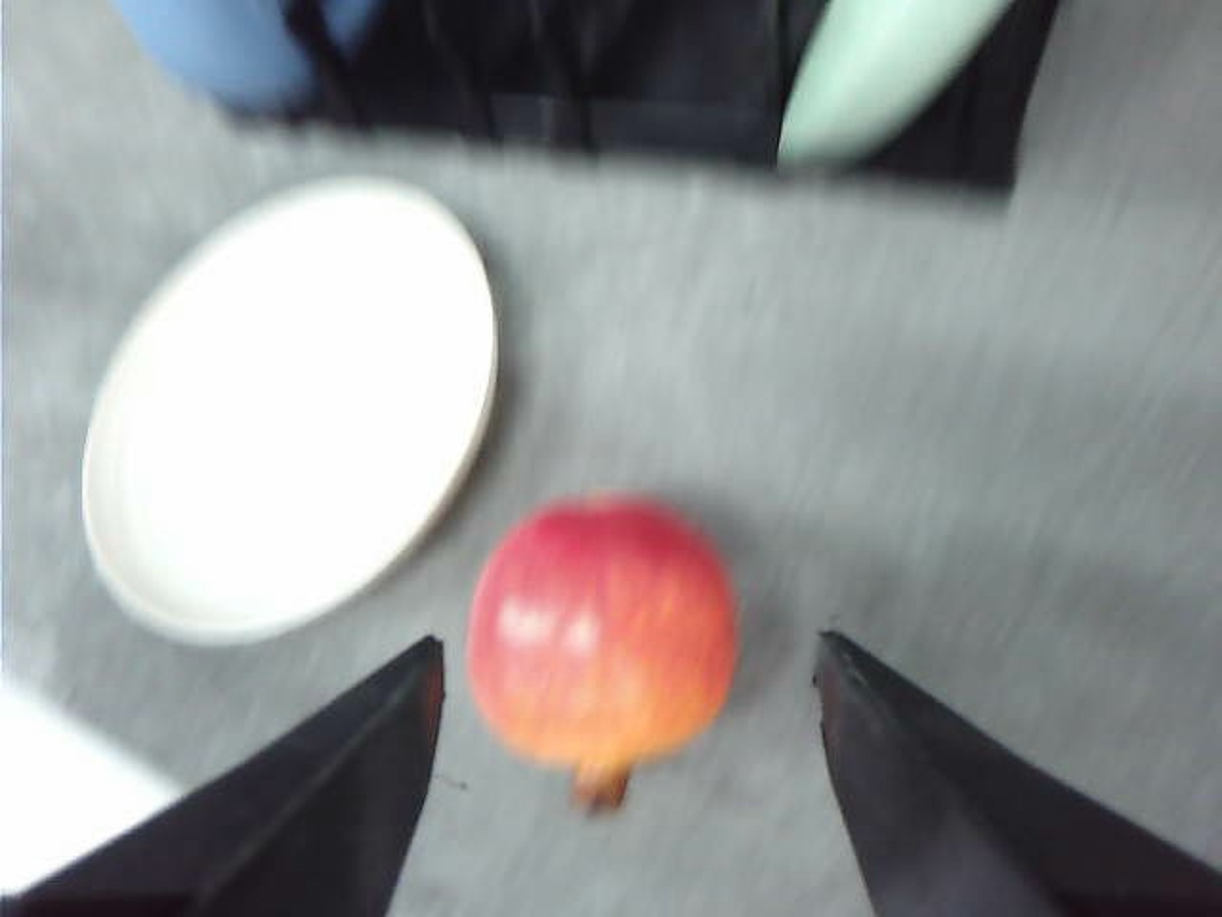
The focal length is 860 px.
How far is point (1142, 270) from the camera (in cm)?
27.5
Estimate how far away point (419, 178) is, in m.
0.41
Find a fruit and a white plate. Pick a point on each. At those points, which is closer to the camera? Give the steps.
Fruit: pixel (600, 639), depth ≈ 21.8 cm
White plate: pixel (291, 411), depth ≈ 38.2 cm
Comparison: 21.8 < 38.2
Answer: fruit
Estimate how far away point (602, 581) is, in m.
0.22
